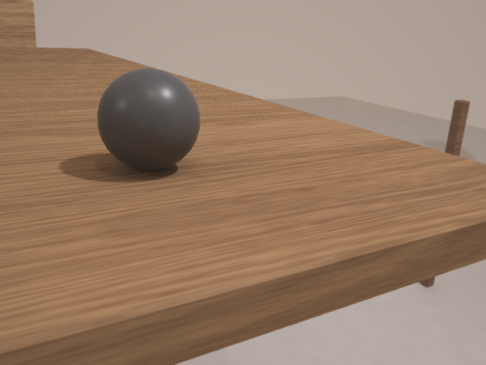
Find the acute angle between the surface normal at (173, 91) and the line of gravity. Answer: 49 degrees
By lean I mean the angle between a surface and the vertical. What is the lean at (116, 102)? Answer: 26 degrees
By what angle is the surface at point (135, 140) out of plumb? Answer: 13 degrees
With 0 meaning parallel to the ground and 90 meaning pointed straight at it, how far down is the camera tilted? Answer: 18 degrees
